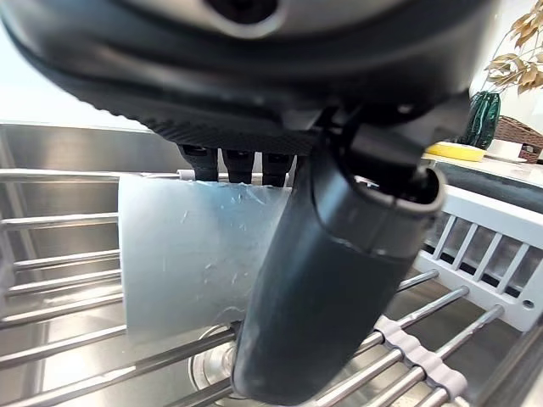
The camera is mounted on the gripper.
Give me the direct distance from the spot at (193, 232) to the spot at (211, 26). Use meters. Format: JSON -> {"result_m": 0.066}
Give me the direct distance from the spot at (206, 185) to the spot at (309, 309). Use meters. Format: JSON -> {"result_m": 0.059}
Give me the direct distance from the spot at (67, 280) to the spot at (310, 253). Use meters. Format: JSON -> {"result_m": 0.192}
